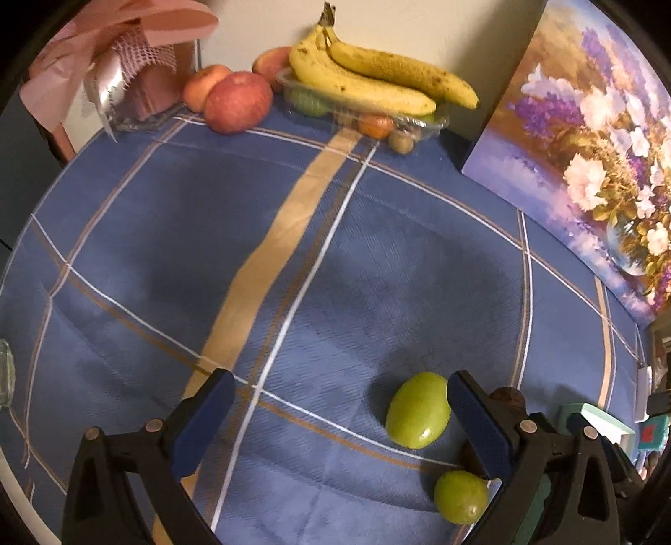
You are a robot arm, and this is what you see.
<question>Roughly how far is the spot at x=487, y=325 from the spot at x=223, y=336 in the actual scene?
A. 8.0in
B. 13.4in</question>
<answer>A. 8.0in</answer>
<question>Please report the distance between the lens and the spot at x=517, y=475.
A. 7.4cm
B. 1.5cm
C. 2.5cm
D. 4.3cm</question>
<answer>D. 4.3cm</answer>
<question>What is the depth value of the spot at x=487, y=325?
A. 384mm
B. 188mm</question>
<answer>B. 188mm</answer>
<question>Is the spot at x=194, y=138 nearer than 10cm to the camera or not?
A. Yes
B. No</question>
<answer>B. No</answer>
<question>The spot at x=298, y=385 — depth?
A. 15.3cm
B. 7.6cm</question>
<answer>A. 15.3cm</answer>
